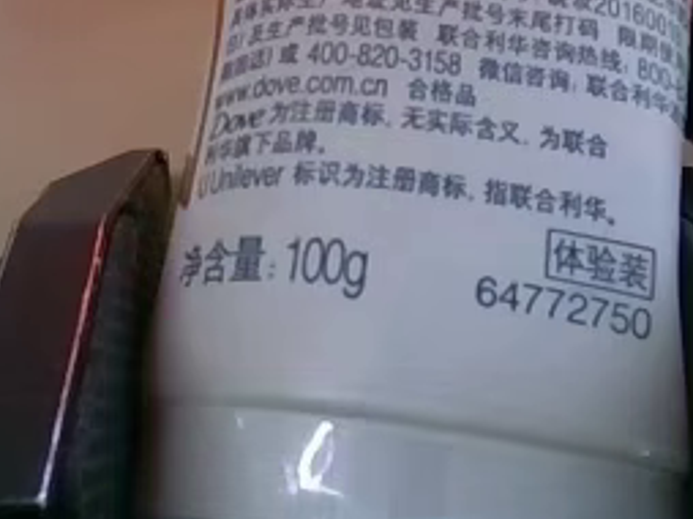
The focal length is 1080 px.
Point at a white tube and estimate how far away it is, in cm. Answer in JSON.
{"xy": [421, 443], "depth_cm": 6.6}
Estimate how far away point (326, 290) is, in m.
0.07
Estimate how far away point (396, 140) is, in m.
0.07
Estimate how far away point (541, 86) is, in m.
0.08
